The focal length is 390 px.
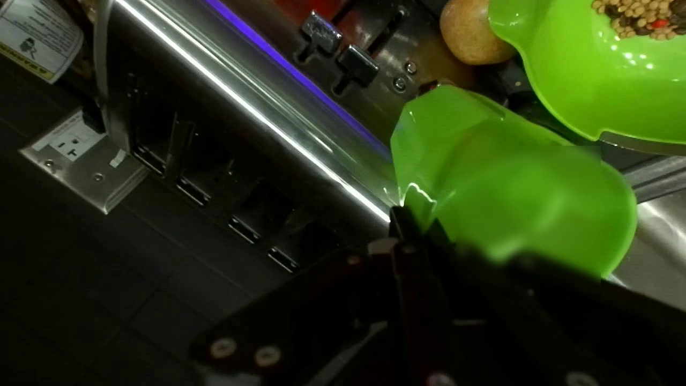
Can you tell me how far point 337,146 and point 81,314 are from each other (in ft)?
1.03

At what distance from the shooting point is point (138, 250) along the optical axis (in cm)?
43.1

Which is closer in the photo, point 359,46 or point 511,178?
point 511,178

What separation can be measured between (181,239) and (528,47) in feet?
1.29

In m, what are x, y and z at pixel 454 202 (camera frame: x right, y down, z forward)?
(0.039, 0.003, 0.138)

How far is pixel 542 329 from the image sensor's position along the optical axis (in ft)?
0.28

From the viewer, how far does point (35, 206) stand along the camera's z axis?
1.349 ft

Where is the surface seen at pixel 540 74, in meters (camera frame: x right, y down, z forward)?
(0.140, -0.084, 0.281)

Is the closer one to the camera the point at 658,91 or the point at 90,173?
the point at 658,91

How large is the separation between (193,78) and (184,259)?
0.24 meters

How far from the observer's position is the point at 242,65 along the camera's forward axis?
27.5cm

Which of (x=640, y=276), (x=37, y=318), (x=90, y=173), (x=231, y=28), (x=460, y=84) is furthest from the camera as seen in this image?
(x=640, y=276)

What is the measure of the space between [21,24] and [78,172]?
154 mm

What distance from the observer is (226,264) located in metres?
0.46

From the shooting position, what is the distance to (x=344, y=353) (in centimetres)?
11.6

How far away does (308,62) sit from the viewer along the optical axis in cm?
28.2

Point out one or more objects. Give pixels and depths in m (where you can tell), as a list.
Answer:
- cup (536,198)
- bowl (579,91): 0.293 m

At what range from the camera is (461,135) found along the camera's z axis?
156 mm
